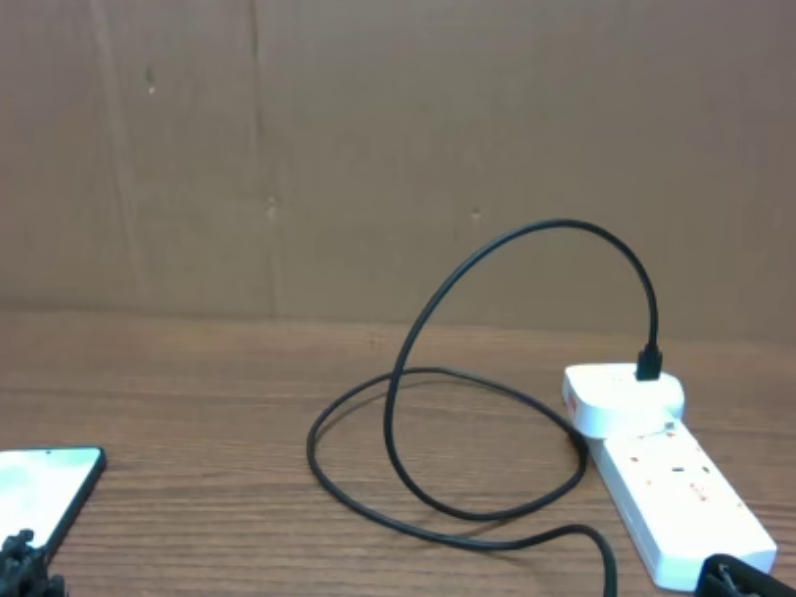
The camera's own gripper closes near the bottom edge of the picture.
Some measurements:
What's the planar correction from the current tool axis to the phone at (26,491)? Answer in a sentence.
In gripper coordinates, pointing the fingers straight at the phone at (26,491) calls for a shift of 0.219 m to the left and 0.166 m down.

